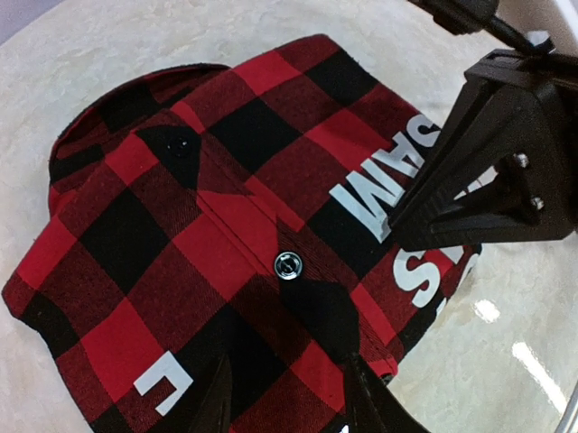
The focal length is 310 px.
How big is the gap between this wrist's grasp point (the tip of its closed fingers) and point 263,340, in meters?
0.030

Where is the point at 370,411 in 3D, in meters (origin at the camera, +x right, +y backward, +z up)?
(0.021, -0.063, -0.049)

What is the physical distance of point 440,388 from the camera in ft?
0.570

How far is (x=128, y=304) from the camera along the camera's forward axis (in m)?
0.126

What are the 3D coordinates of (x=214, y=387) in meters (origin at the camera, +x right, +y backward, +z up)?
(-0.019, -0.072, -0.047)

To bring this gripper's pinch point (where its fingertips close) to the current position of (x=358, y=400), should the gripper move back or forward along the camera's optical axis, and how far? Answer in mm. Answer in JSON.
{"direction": "back", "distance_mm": 18}

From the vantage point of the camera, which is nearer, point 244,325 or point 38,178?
point 244,325

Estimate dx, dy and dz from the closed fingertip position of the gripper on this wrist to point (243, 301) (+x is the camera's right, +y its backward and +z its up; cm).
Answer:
(-1.9, -3.3, 1.5)

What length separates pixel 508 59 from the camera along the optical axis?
0.098 meters

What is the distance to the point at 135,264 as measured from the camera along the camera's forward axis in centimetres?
13.0

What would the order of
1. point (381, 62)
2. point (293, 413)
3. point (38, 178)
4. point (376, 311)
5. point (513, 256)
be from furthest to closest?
point (381, 62)
point (513, 256)
point (38, 178)
point (376, 311)
point (293, 413)

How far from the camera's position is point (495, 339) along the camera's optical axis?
0.191 meters

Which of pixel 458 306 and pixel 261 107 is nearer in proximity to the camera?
pixel 261 107

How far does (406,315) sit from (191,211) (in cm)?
12.0

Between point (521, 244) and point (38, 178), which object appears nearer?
point (38, 178)

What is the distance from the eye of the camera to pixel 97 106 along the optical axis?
17.3 centimetres

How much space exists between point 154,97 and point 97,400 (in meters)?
0.194

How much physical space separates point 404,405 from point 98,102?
28.8 centimetres

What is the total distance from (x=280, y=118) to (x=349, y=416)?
0.152 m

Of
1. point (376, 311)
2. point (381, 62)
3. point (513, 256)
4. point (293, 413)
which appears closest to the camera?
point (293, 413)

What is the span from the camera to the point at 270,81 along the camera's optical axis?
181 mm

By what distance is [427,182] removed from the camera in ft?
0.376

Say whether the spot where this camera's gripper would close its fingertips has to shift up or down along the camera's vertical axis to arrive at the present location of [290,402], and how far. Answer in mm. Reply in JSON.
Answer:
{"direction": "down", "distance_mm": 30}

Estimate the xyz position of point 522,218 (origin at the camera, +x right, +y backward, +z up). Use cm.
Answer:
(9.9, -10.4, -0.3)

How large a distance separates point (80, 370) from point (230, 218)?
10.8 cm

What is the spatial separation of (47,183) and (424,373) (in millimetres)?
294

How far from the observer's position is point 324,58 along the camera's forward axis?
19.4cm
